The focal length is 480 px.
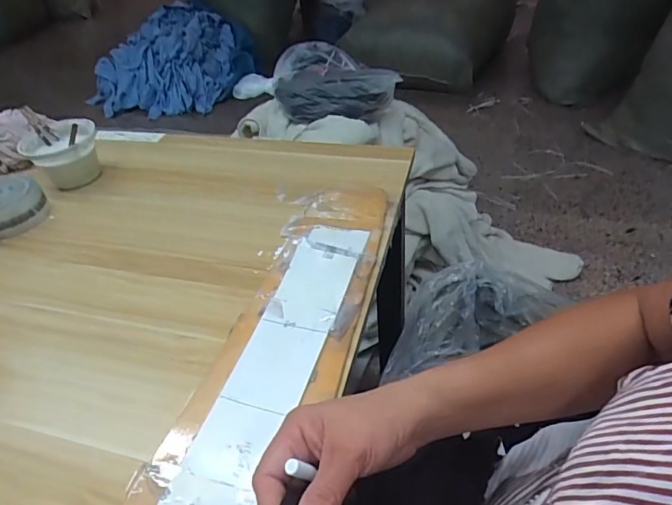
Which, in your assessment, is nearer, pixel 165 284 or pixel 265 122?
pixel 165 284

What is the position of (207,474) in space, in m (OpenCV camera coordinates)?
(-0.105, 0.181, 0.394)

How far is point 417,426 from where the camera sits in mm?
331

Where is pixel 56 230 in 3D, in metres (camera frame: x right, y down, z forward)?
(-0.389, -0.030, 0.671)

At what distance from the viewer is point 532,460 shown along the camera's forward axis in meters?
0.44

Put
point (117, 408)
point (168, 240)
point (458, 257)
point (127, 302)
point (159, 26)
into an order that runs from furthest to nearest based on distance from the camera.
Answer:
point (159, 26), point (458, 257), point (168, 240), point (127, 302), point (117, 408)

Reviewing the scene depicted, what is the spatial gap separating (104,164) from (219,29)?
1.75 m

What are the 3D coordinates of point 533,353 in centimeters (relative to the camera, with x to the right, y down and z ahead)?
(15.2, 7.7, 36.9)

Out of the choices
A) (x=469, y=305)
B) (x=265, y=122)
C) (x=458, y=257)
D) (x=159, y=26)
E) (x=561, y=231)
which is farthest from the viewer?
(x=159, y=26)

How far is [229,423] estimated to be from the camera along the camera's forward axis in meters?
0.42

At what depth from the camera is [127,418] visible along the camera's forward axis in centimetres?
44.3

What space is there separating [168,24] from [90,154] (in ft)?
6.00

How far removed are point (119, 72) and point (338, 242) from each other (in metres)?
2.22

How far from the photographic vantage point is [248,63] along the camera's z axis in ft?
7.57

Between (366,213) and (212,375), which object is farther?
(366,213)

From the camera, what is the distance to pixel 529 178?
6.035 feet

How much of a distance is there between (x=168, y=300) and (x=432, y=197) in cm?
85.5

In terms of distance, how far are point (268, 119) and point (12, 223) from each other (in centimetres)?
61.2

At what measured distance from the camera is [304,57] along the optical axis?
1.15 m

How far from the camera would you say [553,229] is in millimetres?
1611

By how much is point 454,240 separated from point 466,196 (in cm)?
14.0

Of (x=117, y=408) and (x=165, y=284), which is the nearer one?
(x=117, y=408)

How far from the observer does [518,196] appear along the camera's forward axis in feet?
5.77
